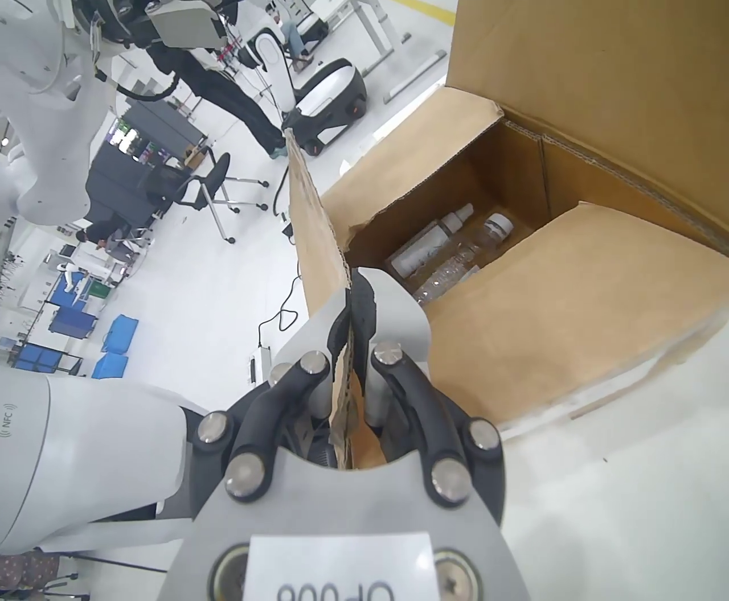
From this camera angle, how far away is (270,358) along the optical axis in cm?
143.6

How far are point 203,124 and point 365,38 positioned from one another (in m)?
3.11

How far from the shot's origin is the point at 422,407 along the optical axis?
0.07m

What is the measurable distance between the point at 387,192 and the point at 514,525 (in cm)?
32.4

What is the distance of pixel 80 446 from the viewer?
0.31 metres

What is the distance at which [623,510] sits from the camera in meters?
0.18

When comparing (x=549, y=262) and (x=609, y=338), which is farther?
(x=549, y=262)

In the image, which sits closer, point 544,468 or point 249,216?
point 544,468

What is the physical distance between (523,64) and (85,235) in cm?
591.1

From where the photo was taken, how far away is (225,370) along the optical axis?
1.69 metres

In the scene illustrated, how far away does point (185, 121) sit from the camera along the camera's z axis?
4.12 m

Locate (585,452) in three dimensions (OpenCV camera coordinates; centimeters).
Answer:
(19.9, 13.8, 21.6)

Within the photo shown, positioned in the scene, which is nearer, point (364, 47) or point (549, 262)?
point (549, 262)

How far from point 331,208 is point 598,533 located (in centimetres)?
37.4

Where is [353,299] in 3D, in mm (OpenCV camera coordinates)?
(0, 4, 113)

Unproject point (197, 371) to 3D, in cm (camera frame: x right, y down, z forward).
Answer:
(-108.3, 56.2, 188.0)

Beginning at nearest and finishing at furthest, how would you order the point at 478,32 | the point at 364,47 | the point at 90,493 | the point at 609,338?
the point at 609,338
the point at 478,32
the point at 90,493
the point at 364,47

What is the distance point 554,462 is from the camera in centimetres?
22.7

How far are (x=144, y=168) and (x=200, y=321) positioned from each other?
3322mm

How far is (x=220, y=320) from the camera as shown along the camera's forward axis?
1.99 m

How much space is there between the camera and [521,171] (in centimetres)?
23.9

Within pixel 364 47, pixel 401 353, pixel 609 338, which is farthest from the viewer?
pixel 364 47

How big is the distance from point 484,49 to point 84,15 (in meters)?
0.31
